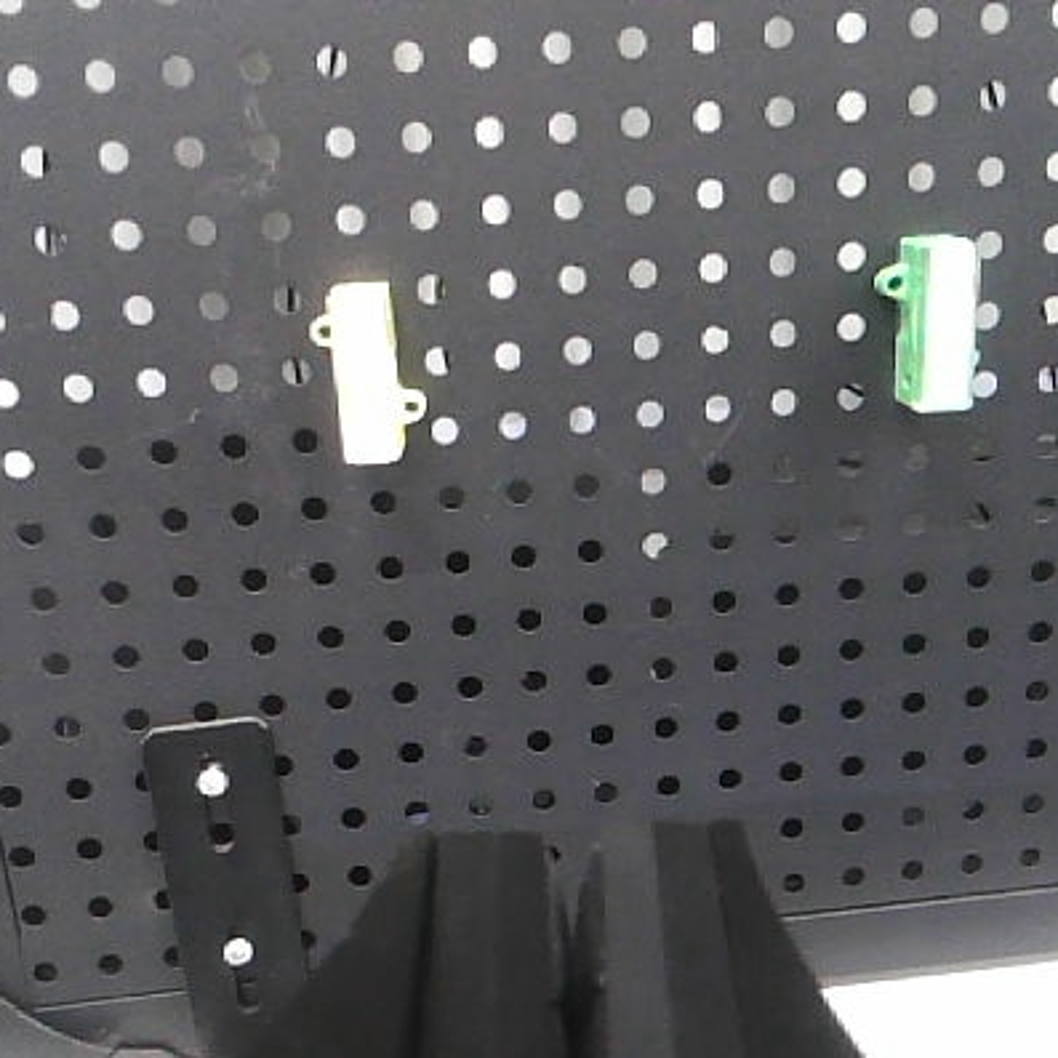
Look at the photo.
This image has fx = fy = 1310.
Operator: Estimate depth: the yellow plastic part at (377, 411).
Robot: 0.281 meters
